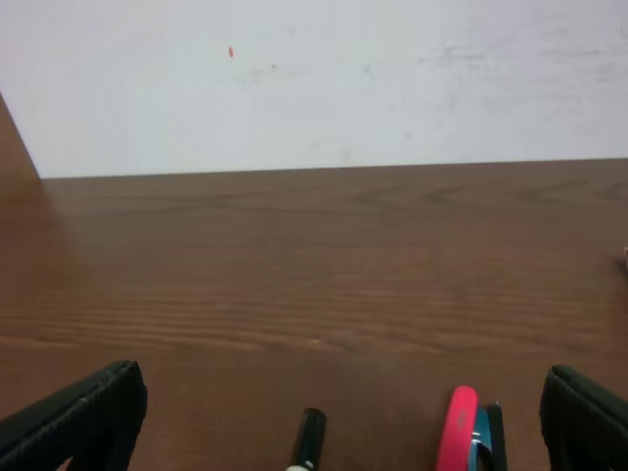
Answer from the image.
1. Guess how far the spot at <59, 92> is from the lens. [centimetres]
59.0 centimetres
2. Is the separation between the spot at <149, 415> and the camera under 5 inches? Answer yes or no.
no
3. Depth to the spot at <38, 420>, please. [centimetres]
6.9 centimetres
